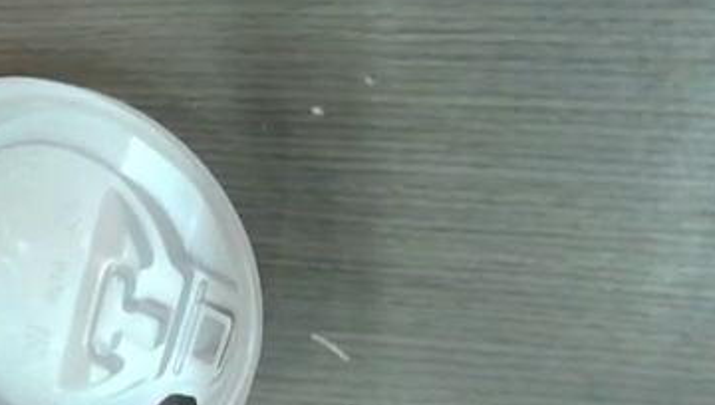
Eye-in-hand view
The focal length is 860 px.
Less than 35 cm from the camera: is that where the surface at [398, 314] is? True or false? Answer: True
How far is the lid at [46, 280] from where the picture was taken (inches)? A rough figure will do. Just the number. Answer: 7
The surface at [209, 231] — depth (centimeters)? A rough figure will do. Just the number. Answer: 17
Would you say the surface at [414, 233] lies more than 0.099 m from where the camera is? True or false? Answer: True
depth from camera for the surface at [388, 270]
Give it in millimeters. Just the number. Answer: 182
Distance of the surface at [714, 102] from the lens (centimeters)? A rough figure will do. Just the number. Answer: 17
